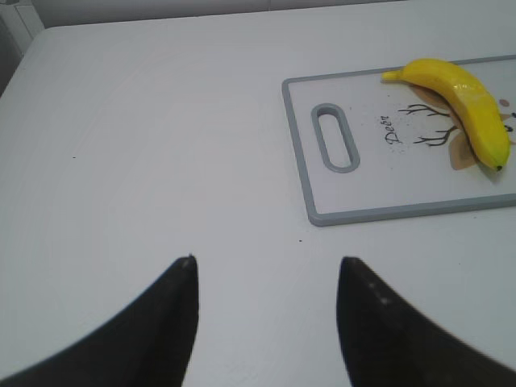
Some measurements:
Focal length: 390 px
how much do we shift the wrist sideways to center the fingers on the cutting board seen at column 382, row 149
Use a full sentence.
Relative to the jaws, the side-to-side position of the cutting board seen at column 382, row 149 is 134 mm to the right.
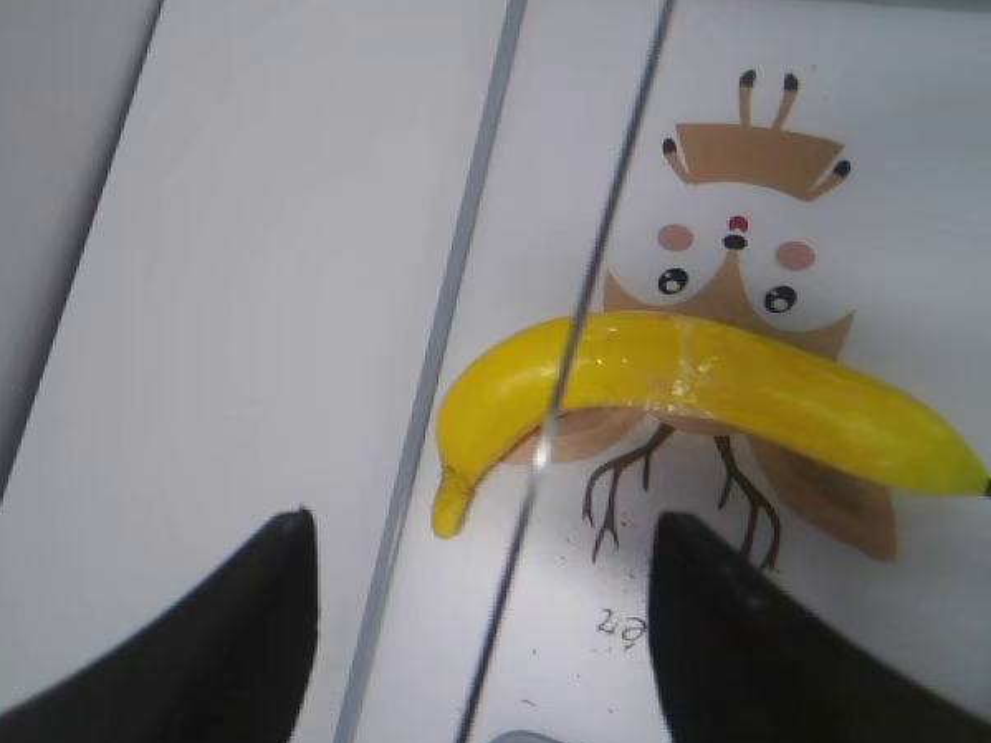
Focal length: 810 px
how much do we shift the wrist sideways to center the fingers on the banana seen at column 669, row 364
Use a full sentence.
Relative to the jaws, the side-to-side position of the banana seen at column 669, row 364 is 67 mm to the right.
